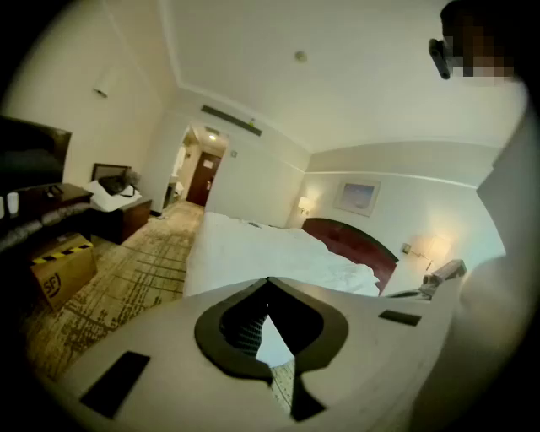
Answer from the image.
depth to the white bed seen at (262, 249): 1.33 m
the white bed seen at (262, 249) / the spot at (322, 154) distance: 2.96 m
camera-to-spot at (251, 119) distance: 2.52 m
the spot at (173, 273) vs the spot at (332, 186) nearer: The spot at (173, 273)
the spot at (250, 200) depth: 3.01 m
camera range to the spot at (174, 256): 1.45 m
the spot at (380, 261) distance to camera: 1.37 m
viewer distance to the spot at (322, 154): 3.01 m
